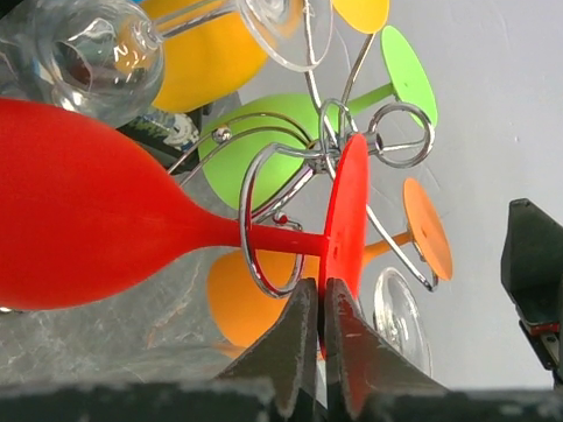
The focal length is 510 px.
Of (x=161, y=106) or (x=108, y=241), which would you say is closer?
(x=108, y=241)

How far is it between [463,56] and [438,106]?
71mm

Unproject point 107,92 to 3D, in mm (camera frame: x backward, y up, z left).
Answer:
(-244, 55, 79)

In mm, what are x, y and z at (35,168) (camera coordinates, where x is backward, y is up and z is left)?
(-130, 10, 60)

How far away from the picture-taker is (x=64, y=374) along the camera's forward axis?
464 millimetres

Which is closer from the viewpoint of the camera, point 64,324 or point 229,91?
point 229,91

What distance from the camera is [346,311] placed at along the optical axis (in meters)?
0.111

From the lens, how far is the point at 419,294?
76.2cm

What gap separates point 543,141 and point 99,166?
620mm

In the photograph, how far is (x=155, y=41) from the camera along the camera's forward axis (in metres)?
0.239

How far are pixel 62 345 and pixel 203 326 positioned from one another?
0.185 meters

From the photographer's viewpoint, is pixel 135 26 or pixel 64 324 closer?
pixel 135 26

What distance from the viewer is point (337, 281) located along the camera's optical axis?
134 mm

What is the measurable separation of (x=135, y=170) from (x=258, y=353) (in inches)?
2.79

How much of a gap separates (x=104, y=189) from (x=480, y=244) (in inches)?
25.59

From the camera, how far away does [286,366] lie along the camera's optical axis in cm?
8.3

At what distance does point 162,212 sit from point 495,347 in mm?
715

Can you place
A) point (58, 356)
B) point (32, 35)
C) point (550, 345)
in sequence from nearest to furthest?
point (32, 35) < point (550, 345) < point (58, 356)

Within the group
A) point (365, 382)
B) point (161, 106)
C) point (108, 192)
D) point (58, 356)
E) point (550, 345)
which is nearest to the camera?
point (365, 382)

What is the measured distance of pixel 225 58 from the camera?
12.56 inches

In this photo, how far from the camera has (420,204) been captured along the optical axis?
345mm

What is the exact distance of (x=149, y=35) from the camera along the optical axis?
237 millimetres

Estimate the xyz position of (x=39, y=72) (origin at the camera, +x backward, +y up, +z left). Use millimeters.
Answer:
(-236, 61, 107)
